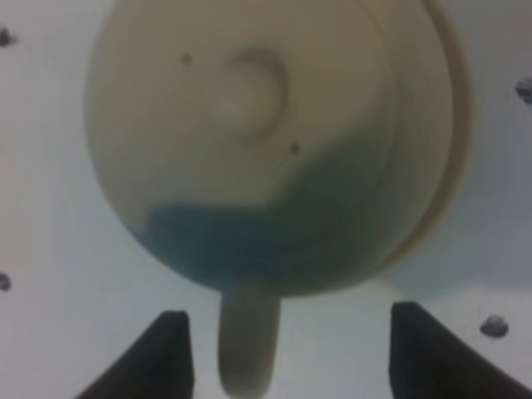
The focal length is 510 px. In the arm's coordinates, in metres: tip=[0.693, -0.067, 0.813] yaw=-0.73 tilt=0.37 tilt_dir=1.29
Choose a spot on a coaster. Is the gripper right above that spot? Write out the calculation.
Coaster: at (456, 125)
Spot straight below the gripper: (294, 280)
Gap right in the image ≈ 0.048 m
Gap up in the image ≈ 0.050 m
Image right, in the arm's axes = (cos(yaw), sin(yaw)) = (cos(-0.73), sin(-0.73)) = (0.745, -0.667)
Image up, in the arm's axes = (-sin(yaw), cos(yaw)) = (0.667, 0.745)
Move = gap right × image right + gap up × image up = 0.048 × (0.745, -0.667) + 0.050 × (0.667, 0.745) = (0.069, 0.005) m
Goal = tip + move = (0.693, -0.067) + (0.069, 0.005) = (0.762, -0.062) m
Length of the move = √(0.069² + 0.005²) = 0.069 m
Lined up (within 0.02 m)? 0.069 ≥ 0.02, so no
